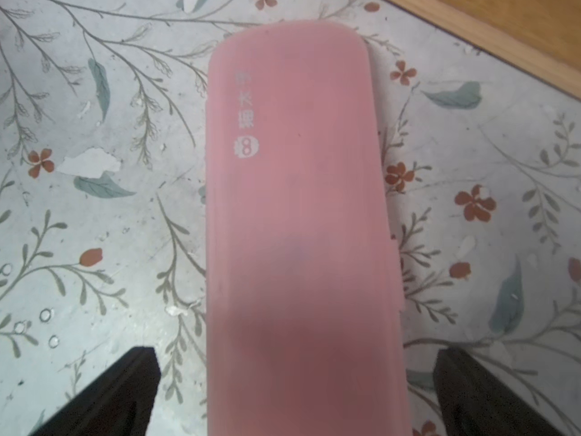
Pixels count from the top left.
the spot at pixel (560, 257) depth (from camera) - 5.4 inches
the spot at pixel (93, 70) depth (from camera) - 6.4 inches
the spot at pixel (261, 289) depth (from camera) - 5.2 inches
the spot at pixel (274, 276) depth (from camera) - 5.2 inches
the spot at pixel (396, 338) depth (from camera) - 5.1 inches
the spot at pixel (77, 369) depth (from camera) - 5.6 inches
